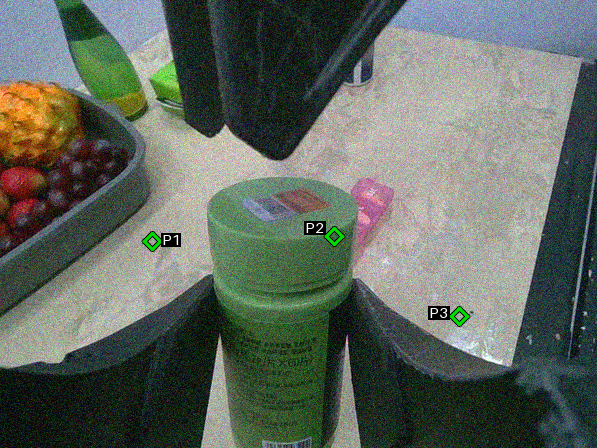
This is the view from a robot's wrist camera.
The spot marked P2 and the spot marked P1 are thirty-three centimetres apart.
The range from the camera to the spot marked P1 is thirty-nine centimetres.
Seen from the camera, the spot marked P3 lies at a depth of thirty-one centimetres.
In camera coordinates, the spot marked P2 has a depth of ten centimetres.
